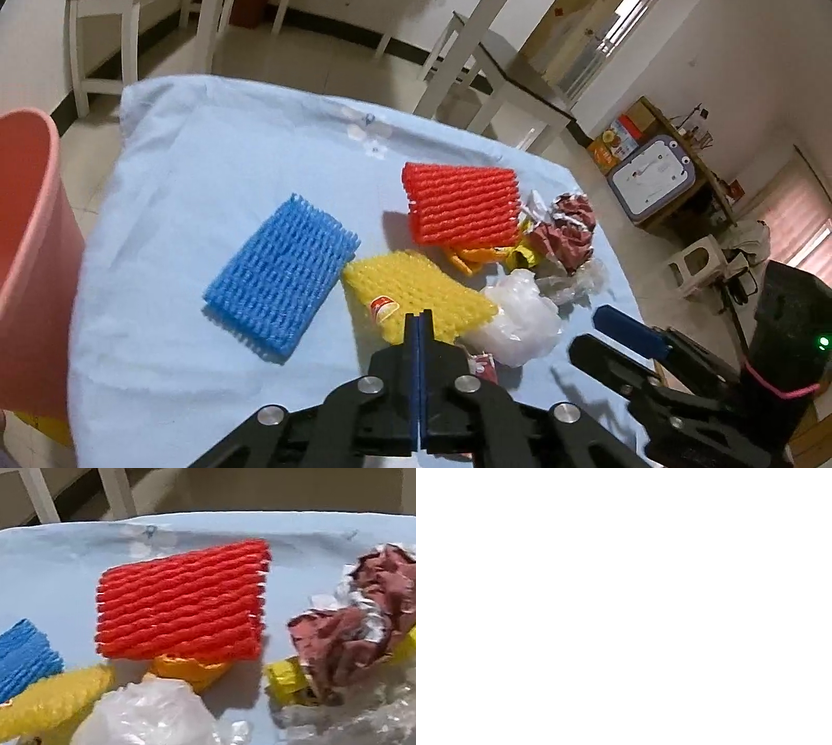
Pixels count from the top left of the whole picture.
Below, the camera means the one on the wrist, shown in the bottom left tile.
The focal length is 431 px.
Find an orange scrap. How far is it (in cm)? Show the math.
Pixel: (187, 667)
Endpoints: (148, 671), (219, 679)
Size in the image = √((219 - 148)² + (679 - 671)²) = 71 px
Actual size ≈ 3.5 cm
Distance from the camera = focal length × actual size / size in the image = 431 × 3.5 / 71 = 21.2 cm
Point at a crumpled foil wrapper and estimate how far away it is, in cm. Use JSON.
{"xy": [372, 615], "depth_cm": 14.6}
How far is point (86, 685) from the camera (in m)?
0.20
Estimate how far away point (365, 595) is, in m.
0.16
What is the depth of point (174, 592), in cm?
21.4
